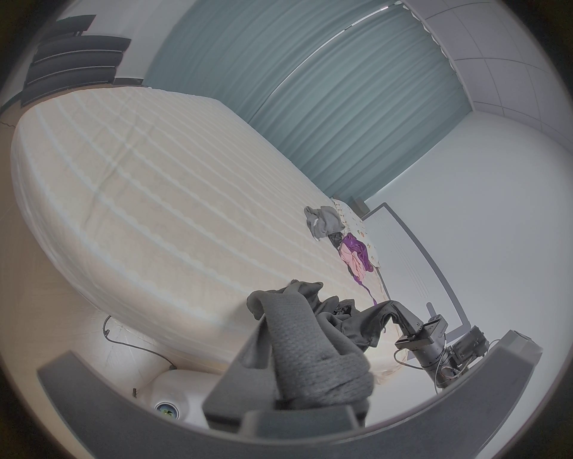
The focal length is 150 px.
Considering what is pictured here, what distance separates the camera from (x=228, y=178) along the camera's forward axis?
0.483 m

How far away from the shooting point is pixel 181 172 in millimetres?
343

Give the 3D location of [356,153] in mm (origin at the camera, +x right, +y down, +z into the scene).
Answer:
(813, -873, 1574)

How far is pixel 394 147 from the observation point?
1.466 m

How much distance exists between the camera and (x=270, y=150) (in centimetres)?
114.6

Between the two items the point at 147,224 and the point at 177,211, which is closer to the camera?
the point at 147,224

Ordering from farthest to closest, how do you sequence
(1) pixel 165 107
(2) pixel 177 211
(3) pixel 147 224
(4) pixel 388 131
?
1. (4) pixel 388 131
2. (1) pixel 165 107
3. (2) pixel 177 211
4. (3) pixel 147 224

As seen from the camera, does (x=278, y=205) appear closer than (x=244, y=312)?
No

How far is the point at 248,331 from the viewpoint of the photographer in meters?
0.248

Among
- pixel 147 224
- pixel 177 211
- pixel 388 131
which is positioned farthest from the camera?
pixel 388 131

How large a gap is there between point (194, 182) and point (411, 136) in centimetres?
222.1

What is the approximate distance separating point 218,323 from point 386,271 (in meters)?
1.340

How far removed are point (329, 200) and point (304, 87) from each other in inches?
47.51

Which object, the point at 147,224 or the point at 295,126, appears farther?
the point at 295,126

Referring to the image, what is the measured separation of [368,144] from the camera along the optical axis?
1.496 metres

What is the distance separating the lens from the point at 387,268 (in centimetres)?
114.8

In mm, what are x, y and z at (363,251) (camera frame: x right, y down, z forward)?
(426, 119, 799)

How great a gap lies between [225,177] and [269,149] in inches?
31.58

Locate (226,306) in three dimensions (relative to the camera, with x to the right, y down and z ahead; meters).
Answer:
(-0.106, 0.137, 0.248)

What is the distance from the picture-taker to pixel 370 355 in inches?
17.63

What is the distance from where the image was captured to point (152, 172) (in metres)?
0.273

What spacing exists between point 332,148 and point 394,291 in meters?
1.528

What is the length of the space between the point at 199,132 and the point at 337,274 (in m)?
0.838
